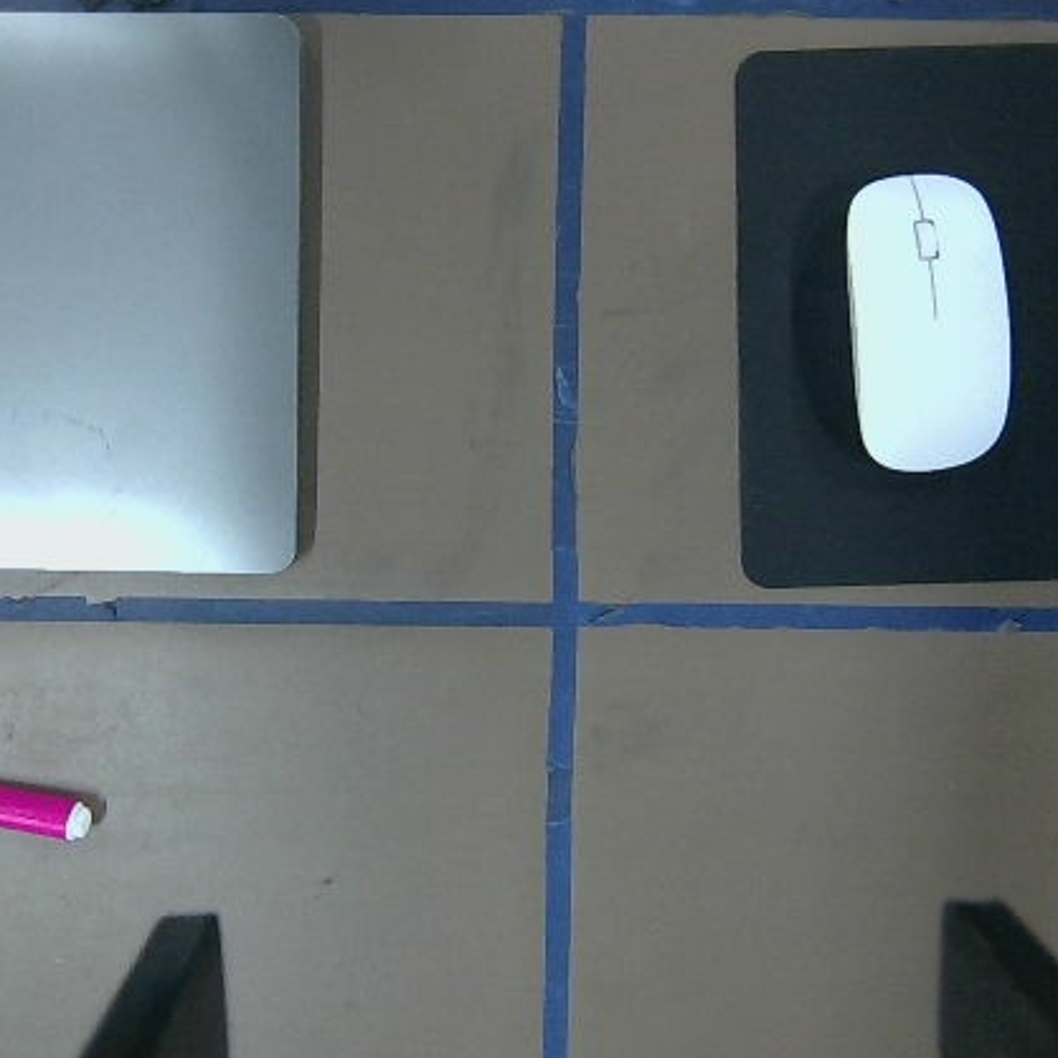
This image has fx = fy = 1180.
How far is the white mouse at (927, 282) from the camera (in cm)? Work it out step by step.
Real size ≈ 11.3 cm
Opposite edges: (921, 173), (938, 469)
Size in pixels = sqrt((938 - 921)^2 + (469 - 173)^2) = 296 px
Distance = focal length * real size / size in pixels = 1180 * 11.3 / 296 = 45.0 cm
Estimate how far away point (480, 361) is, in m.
0.466
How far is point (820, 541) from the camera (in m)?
0.471
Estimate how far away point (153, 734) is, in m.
0.476
